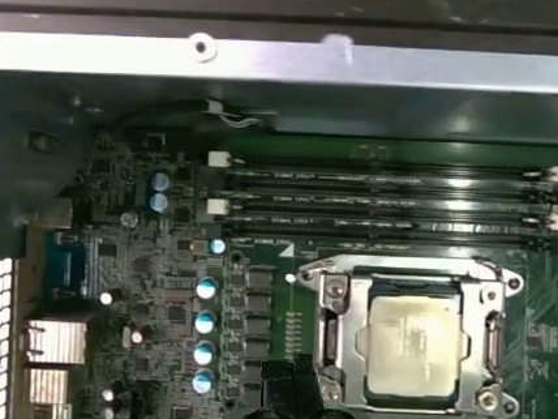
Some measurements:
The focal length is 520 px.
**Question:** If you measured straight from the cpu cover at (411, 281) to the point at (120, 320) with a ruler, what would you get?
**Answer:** Approx. 0.131 metres.

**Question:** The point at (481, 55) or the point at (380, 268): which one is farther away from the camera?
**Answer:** The point at (380, 268).

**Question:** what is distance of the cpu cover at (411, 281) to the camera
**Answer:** Approx. 0.234 metres.

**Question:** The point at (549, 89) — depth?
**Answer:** Approx. 0.088 metres.

